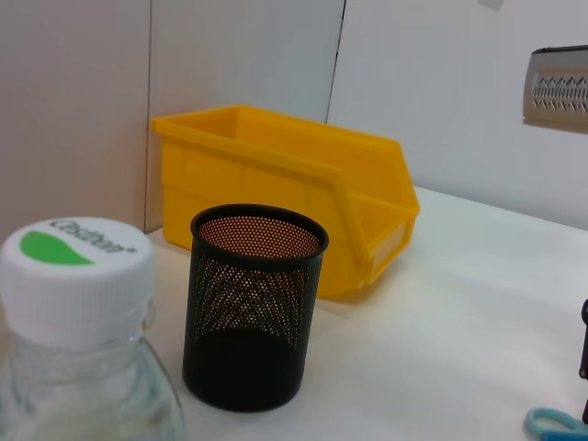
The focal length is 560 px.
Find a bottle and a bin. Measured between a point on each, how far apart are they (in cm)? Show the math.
Bottle: pixel (84, 378), depth ≈ 12.4 cm
Bin: pixel (255, 164), depth ≈ 44.7 cm
Offset across the image ≈ 8.3 cm
Depth offset = 44.7 - 12.4 = 32.3 cm
Distance = √(offset across the image² + depth offset²) = √(8.3² + 32.3²) = 33.3 cm
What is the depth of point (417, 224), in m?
0.67
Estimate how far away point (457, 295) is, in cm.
50.9
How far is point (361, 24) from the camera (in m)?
0.80
